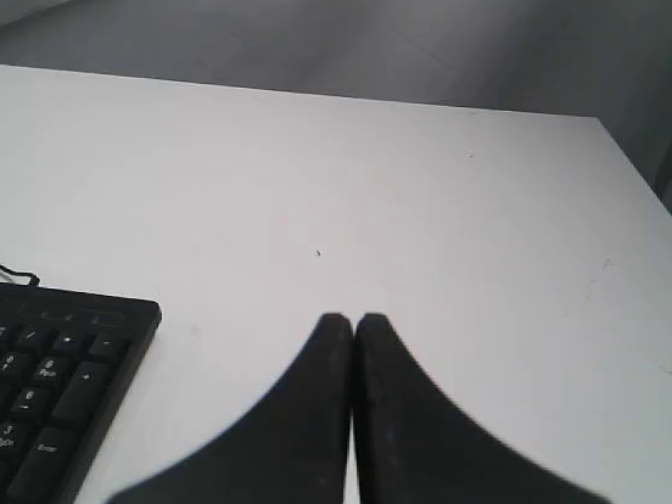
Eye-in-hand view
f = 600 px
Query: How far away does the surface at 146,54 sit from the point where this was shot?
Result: 90.1 cm
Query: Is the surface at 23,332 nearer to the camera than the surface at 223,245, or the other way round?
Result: the surface at 23,332
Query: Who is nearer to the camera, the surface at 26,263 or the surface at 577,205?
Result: the surface at 26,263
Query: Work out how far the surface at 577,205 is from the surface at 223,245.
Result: 30.3 cm
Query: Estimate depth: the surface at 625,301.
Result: 41.6 cm
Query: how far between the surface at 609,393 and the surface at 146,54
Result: 80.2 cm
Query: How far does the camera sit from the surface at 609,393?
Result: 34.9 cm
